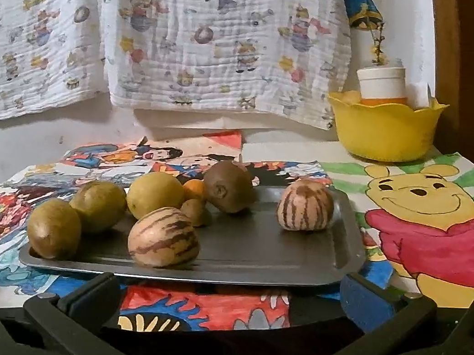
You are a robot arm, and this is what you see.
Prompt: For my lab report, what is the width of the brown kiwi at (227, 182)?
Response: approximately 5.1 cm

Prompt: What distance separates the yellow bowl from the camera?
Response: approximately 46.6 cm

